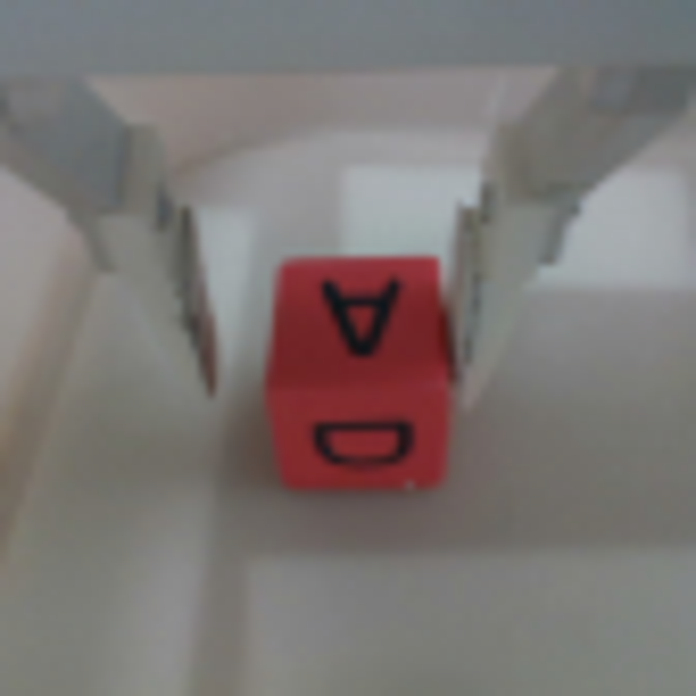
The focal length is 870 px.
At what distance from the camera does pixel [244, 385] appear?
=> 209 millimeters.
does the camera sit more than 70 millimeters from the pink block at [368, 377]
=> Yes.
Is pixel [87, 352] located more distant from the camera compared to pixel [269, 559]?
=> Yes.
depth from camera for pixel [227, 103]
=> 260 millimeters.
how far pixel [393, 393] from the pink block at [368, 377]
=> 6 millimeters.
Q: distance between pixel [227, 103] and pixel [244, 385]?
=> 97 millimeters.
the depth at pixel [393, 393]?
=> 165 millimeters.
